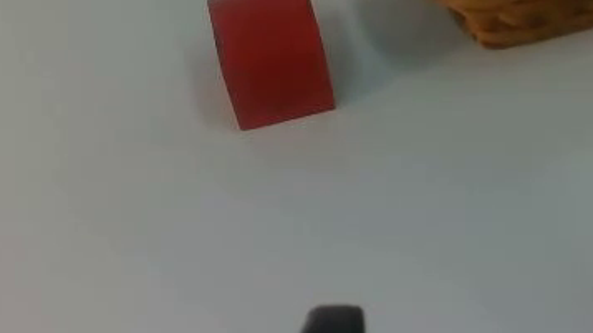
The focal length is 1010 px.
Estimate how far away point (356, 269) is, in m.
0.452
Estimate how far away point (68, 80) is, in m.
0.538
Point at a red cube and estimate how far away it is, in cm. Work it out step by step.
Location: (265, 30)
Endpoints: (221, 66), (320, 41)
Size in pixels = sqrt((320 - 221)^2 + (66 - 41)^2) = 102 px
Real size: about 4.8 cm
Depth = focal length * real size / size in pixels = 1010 * 4.8 / 102 = 47.5 cm
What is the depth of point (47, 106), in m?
0.527
